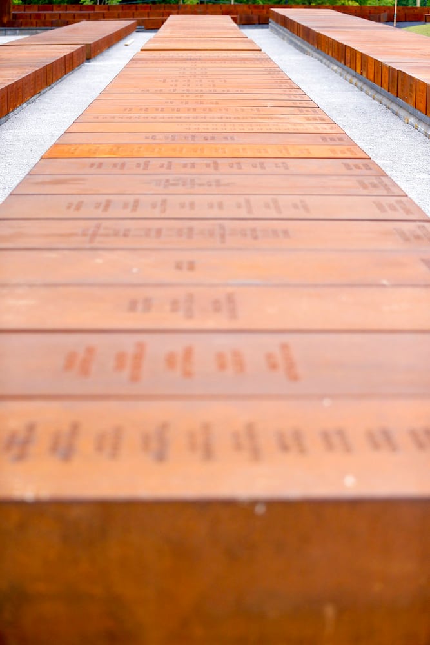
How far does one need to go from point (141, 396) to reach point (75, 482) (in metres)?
0.26

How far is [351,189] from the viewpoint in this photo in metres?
2.86

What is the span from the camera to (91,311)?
1.74 meters

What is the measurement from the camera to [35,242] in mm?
2211

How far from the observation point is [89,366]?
1.48m

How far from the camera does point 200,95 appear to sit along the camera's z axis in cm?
516

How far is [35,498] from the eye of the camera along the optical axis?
3.65ft

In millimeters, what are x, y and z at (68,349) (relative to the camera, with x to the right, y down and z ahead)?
(-277, 52, 1551)

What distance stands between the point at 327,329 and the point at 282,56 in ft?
34.2

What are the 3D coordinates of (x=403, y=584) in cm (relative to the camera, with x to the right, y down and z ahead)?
(28, 38, 121)

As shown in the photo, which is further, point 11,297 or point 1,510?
point 11,297

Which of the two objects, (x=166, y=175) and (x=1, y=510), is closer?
(x=1, y=510)

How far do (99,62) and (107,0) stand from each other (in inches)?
989

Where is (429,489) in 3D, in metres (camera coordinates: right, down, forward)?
(0.30, 0.23, 1.14)

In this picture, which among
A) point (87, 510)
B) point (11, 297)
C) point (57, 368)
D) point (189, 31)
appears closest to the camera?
point (87, 510)

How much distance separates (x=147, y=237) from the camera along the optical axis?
2254 mm

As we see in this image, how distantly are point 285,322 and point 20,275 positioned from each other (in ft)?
2.19

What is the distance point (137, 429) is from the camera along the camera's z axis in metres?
1.27

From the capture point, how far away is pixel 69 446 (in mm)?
1219

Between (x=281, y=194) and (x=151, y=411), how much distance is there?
157 cm

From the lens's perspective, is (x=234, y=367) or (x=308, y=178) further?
(x=308, y=178)

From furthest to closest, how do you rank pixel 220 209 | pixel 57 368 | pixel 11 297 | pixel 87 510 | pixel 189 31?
1. pixel 189 31
2. pixel 220 209
3. pixel 11 297
4. pixel 57 368
5. pixel 87 510

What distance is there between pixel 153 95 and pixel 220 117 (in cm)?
102
